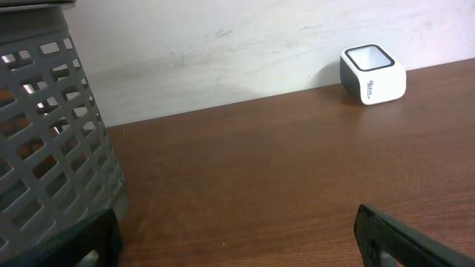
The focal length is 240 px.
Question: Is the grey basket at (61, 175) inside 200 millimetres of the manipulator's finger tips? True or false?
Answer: false

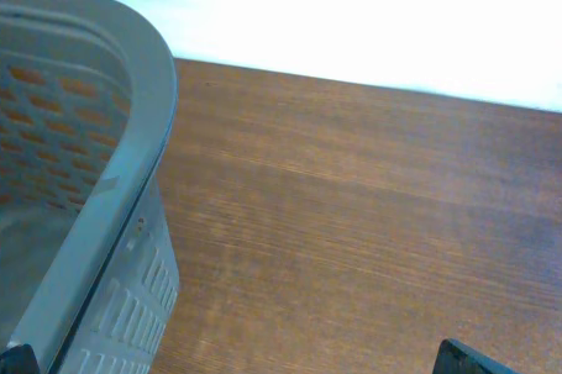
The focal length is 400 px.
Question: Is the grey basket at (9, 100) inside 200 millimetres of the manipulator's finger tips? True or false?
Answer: false

